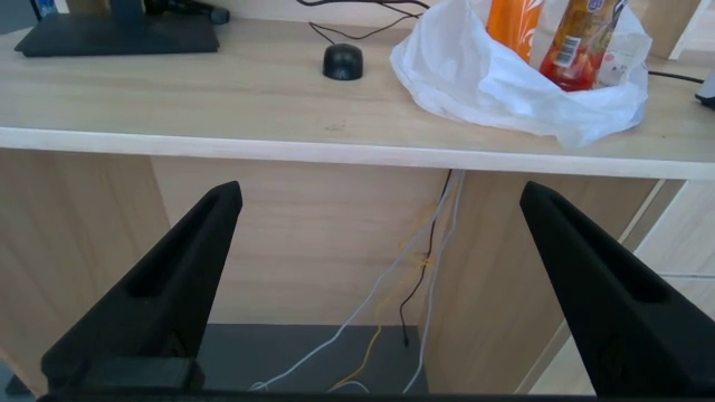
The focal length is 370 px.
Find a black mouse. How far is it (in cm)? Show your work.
Position in the image: (341, 60)
Endpoints: (324, 61), (362, 61)
Size in the image = 362 - 324 = 38 px
Real size ≈ 4.7 cm
Depth = focal length * real size / size in the image = 370 * 4.7 / 38 = 45.8 cm
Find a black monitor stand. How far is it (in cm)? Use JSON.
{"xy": [125, 32], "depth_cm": 50.0}
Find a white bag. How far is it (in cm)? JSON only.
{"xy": [517, 102], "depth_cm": 30.0}
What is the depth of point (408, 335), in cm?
120.5
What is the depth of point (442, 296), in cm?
99.0
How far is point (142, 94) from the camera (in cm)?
36.9
